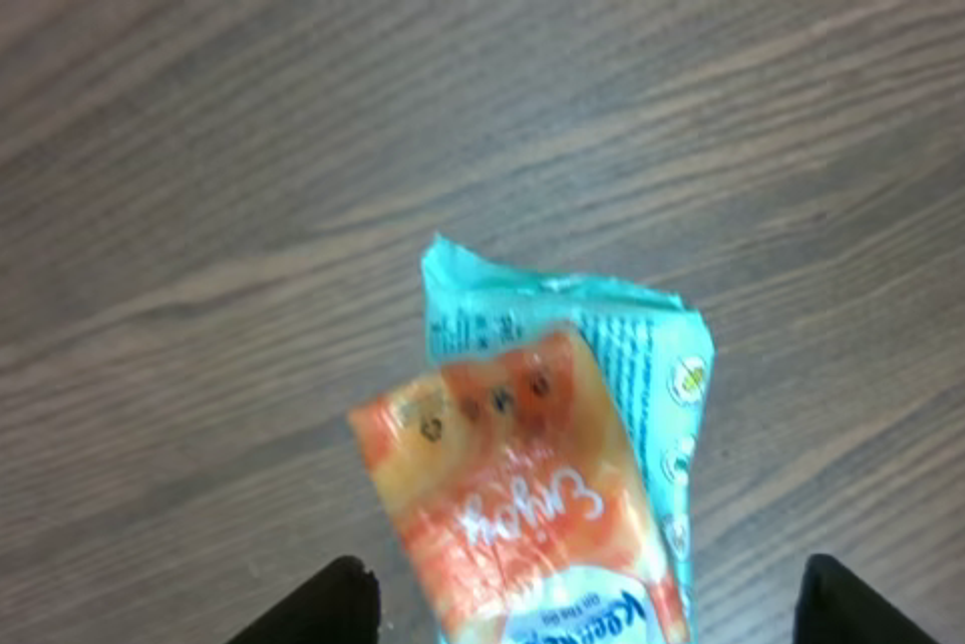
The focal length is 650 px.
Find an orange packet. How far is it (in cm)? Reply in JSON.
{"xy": [496, 450], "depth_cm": 13.4}
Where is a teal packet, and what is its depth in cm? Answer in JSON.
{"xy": [496, 303], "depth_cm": 15.7}
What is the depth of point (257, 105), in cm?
25.5
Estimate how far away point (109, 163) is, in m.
0.252
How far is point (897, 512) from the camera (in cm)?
27.9
